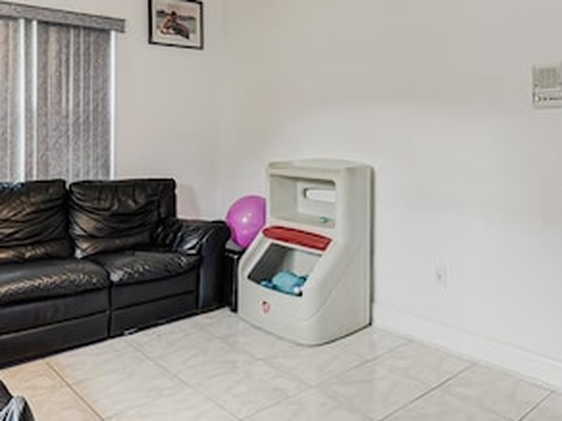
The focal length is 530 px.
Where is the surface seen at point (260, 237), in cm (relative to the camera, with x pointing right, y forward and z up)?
(-11, 367, -16)

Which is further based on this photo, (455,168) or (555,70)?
(455,168)

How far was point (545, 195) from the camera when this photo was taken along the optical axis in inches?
97.6

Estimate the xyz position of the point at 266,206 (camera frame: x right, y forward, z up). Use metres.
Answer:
(-0.09, 3.98, 0.05)

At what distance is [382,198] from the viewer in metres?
3.34

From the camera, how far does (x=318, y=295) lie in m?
3.18

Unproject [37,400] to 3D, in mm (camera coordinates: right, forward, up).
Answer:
(-1100, 2787, -852)

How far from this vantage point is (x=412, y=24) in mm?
2981

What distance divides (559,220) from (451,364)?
3.24 feet

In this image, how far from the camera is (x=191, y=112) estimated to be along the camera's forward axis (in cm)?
467

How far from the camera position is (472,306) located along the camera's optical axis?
9.53 ft

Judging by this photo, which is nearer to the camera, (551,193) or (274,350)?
(551,193)

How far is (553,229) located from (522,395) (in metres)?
0.79

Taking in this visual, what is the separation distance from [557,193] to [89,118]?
335cm

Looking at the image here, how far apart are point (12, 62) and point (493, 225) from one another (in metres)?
3.38

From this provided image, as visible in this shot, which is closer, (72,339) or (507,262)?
(507,262)

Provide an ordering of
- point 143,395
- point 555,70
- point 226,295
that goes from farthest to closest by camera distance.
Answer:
point 226,295 → point 143,395 → point 555,70

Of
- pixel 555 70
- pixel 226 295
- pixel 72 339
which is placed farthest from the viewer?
pixel 226 295

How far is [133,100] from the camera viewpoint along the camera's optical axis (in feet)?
14.3

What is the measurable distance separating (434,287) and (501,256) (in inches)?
19.9

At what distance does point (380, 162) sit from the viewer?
332cm

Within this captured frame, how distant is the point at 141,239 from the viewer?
3.98 metres

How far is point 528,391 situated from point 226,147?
3.13m
